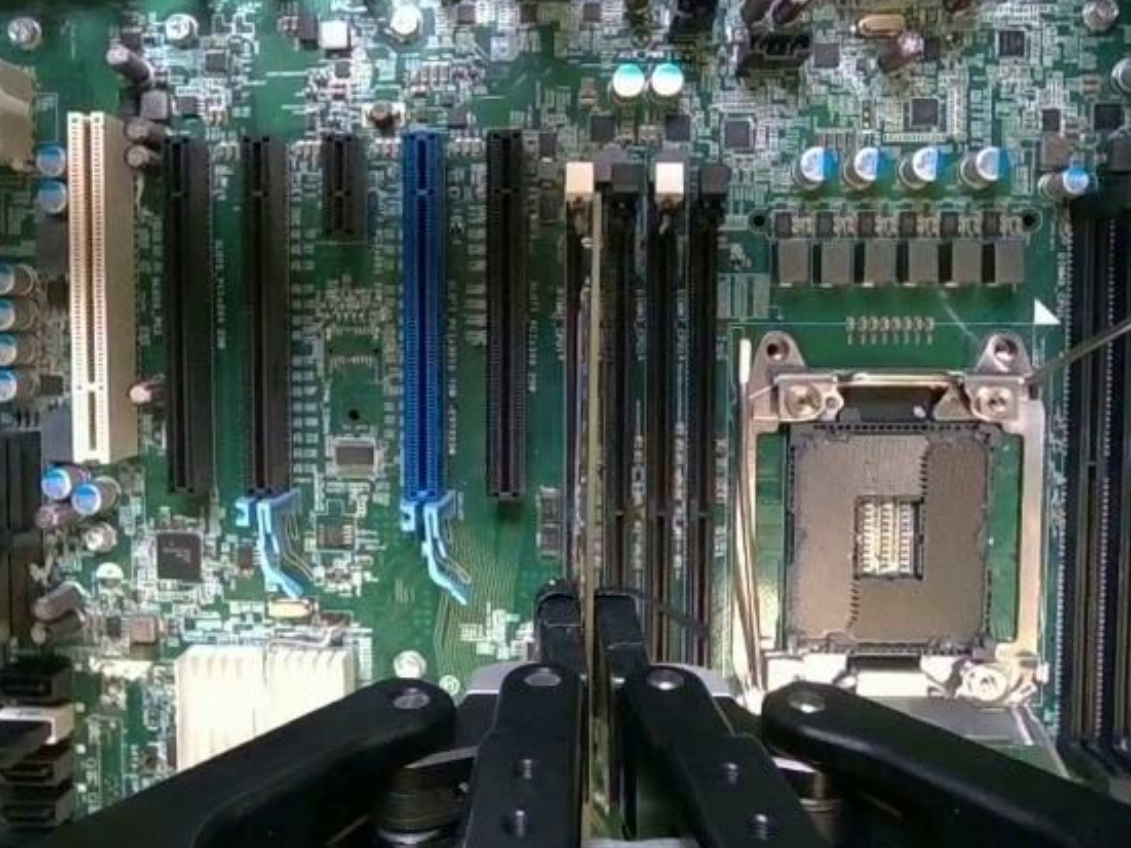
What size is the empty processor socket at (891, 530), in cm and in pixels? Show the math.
Actual size ≈ 5.6 cm
Edge pixels: (890, 647), (893, 423)
Size in the image = √((893 - 890)² + (647 - 423)²) = 224 px
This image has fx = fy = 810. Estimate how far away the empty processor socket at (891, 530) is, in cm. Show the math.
Distance from the camera = focal length · actual size / size in the image = 810 · 5.6 / 224 = 20.2 cm
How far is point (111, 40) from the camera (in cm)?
20.7
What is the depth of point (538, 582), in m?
0.207
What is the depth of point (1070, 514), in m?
0.199
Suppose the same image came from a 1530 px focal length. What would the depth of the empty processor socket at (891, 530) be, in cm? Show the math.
Distance from the camera = focal length · actual size / size in the image = 1530 · 5.6 / 224 = 38.2 cm
